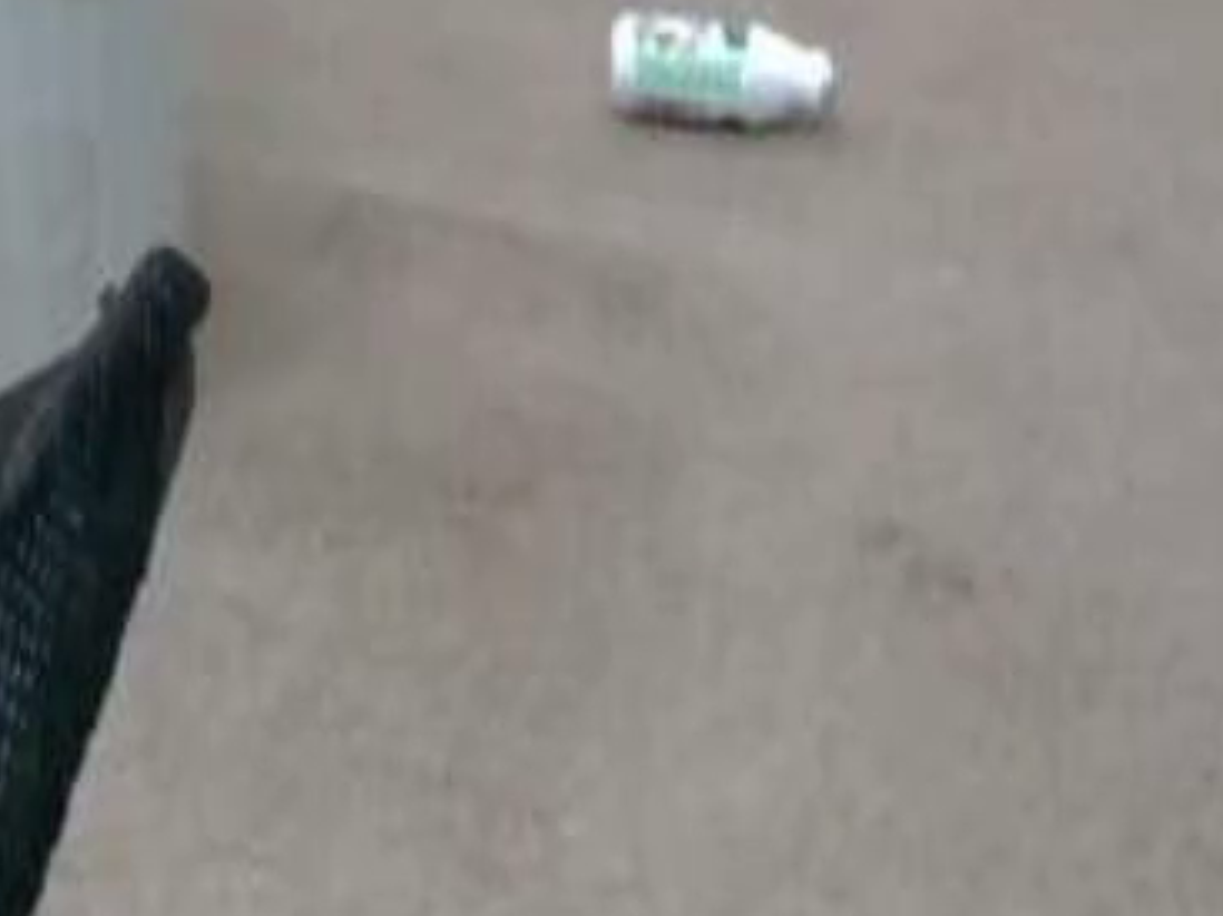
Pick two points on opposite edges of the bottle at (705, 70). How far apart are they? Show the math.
True size ~ 13.7 cm
Opposite edges: (614, 65), (837, 79)
Size in pixels = sqrt((837 - 614)**2 + (79 - 65)**2) = 223 px
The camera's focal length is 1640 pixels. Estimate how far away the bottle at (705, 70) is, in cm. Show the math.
Distance from the camera = focal length * true size / size in pixels = 1640 * 13.7 / 223 = 100.8 cm
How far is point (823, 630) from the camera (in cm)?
67.9
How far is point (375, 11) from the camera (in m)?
1.10
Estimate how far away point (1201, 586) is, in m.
0.72
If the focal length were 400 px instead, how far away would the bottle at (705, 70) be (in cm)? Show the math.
Distance from the camera = focal length * true size / size in pixels = 400 * 13.7 / 223 = 24.6 cm
